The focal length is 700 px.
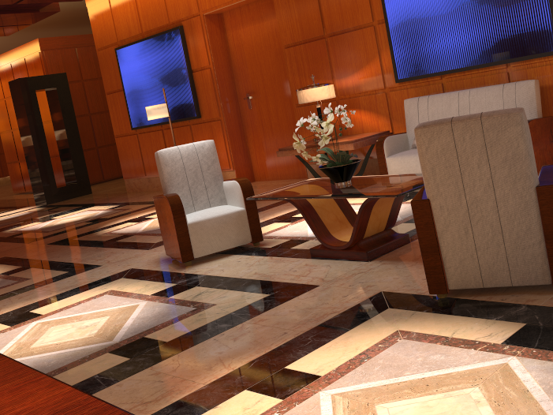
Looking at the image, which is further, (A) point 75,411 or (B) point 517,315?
(B) point 517,315

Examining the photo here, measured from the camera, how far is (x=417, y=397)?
8.95 feet

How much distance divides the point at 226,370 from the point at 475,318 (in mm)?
1222

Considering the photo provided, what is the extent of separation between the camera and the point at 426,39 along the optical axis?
758cm

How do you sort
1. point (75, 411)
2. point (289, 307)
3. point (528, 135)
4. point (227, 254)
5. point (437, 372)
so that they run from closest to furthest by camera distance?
1. point (75, 411)
2. point (437, 372)
3. point (528, 135)
4. point (289, 307)
5. point (227, 254)

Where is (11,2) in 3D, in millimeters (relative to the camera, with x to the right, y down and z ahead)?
(-3846, -2971, 10077)

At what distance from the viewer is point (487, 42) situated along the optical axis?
7.06 meters

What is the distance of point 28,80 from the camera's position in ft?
44.2

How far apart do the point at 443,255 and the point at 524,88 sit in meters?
3.64

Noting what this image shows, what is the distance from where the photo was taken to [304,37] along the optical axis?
894 centimetres

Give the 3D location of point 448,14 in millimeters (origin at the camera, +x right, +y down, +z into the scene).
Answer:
(1839, -2060, 7300)

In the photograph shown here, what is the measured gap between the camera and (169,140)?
11.7 meters

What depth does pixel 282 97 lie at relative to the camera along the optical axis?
10038mm

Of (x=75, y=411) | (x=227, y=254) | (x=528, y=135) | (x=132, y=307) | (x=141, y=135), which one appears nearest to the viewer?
(x=75, y=411)

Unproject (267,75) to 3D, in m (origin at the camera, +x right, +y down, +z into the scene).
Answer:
(-0.14, -1.94, 10.15)

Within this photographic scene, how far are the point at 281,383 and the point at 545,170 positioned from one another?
1.74 m

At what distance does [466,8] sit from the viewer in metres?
7.13

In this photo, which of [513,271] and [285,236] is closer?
[513,271]

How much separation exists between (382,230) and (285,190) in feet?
2.85

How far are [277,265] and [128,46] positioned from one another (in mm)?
7703

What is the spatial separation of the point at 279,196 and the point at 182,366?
6.58 feet

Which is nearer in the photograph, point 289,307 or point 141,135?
point 289,307

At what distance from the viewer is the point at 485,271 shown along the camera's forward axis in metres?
3.61
